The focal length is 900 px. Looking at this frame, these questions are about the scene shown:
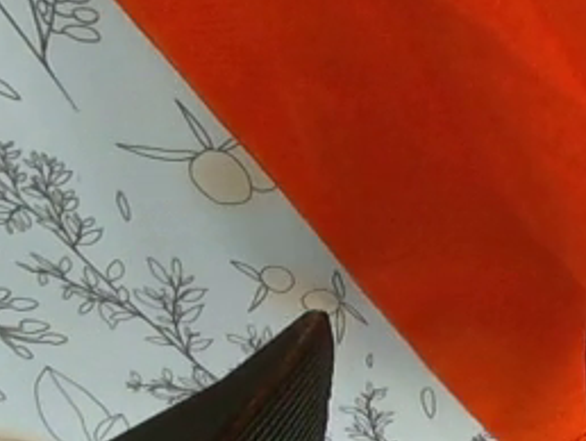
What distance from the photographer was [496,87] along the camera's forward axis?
0.126 metres

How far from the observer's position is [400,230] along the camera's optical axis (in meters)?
0.146

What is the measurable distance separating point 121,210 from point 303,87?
4.0cm

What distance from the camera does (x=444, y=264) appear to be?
0.488ft

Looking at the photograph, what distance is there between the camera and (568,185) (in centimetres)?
13.4

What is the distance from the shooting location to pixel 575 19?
4.60 inches

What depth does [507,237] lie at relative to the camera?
143 mm

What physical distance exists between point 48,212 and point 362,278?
0.172 ft

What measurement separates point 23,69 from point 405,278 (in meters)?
0.067

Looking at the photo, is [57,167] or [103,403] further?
[103,403]

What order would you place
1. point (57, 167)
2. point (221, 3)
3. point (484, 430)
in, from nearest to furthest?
point (221, 3) < point (57, 167) < point (484, 430)

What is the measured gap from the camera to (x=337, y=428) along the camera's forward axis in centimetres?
18.3

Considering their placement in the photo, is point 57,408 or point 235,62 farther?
point 57,408

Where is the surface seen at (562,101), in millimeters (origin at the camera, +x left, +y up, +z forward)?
(-39, 17, 125)

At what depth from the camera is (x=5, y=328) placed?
175 millimetres

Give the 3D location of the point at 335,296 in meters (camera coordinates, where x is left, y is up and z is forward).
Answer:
(-0.008, -0.013, 0.159)

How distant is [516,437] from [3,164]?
10.7cm

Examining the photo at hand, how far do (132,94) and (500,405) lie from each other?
0.294 feet

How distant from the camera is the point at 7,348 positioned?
0.179m

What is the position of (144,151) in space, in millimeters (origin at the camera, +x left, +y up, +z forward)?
(22, 11, 145)

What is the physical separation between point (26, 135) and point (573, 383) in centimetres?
10.4

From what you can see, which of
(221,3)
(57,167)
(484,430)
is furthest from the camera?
(484,430)
